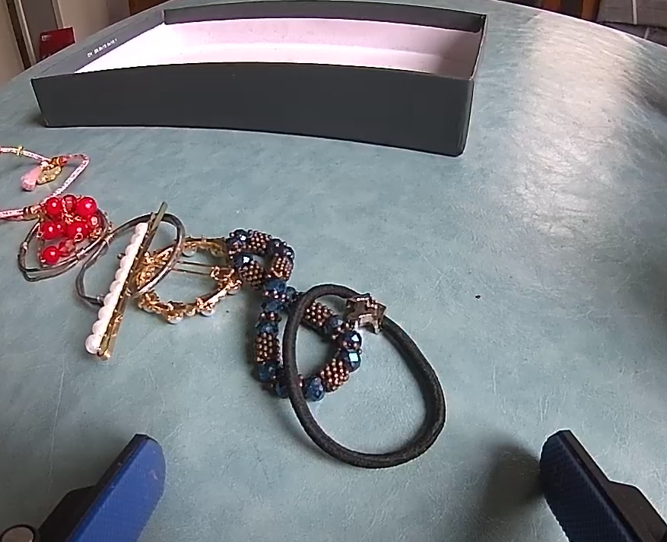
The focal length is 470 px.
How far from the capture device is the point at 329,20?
0.346 metres

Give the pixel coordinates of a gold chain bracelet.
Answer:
(191, 286)

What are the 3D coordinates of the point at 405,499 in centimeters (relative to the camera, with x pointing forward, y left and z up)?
(10.5, -1.8, -5.6)

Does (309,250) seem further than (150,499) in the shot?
Yes

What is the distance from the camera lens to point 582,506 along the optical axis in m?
0.079

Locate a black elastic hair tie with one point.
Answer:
(370,375)

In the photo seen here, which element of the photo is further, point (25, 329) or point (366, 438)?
point (25, 329)

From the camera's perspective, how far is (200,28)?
380 mm

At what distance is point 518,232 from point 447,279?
0.143ft

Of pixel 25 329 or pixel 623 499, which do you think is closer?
pixel 623 499

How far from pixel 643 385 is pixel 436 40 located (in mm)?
301

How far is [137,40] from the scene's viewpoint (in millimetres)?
358

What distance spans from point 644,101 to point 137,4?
6.244 feet

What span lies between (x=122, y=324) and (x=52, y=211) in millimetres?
69

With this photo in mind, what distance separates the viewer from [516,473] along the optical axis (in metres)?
0.107

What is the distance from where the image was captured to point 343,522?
3.97 inches

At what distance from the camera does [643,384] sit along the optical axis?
4.83 inches

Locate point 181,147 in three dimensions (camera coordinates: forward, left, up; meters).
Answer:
(0.241, 0.083, 0.068)

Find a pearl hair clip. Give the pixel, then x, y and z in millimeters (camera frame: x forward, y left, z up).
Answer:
(122, 290), at (145, 70, -6)

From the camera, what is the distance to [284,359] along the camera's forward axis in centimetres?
12.6
